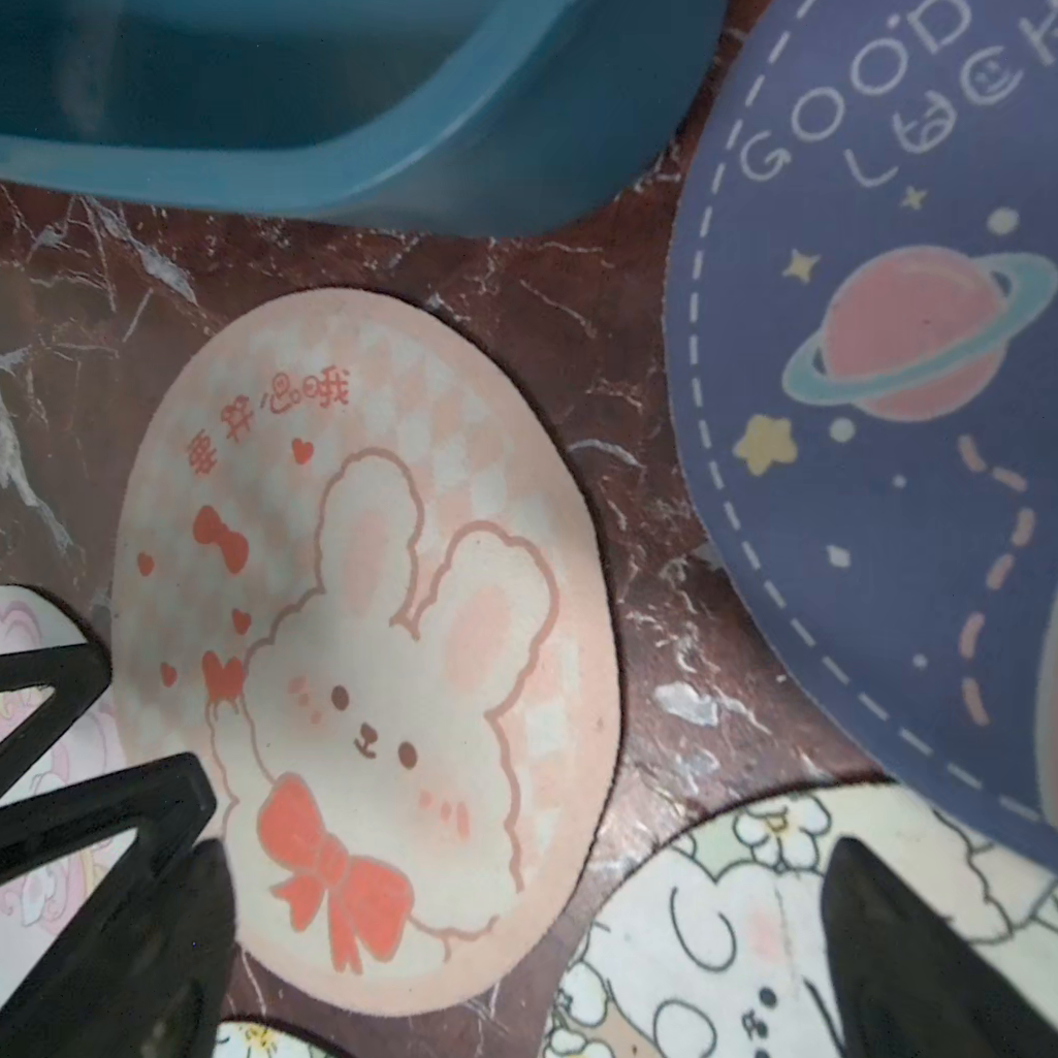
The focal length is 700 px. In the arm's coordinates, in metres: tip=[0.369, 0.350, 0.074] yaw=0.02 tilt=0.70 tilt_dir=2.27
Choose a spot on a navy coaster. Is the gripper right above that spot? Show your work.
Navy coaster: at (997, 403)
Spot straight below the gripper: (653, 754)
Offset right in the picture ≈ 0.060 m
Offset up in the picture ≈ 0.065 m
Picture right, in the arm's axes = (cos(yaw), sin(yaw)) = (cos(0.02), sin(0.02)) = (1.000, 0.020)
Picture up, in the arm's axes = (-sin(yaw), cos(yaw)) = (-0.020, 1.000)
Move = offset right × picture right + offset up × picture up = 0.060 × (1.000, 0.020) + 0.065 × (-0.020, 1.000) = (0.059, 0.066) m
New position = tip + move = (0.369, 0.350) + (0.059, 0.066) = (0.428, 0.416) m
Distance to move = √(0.059² + 0.066²) = 0.089 m
Lined up (within 0.02 m)? 0.089 ≥ 0.02, so no
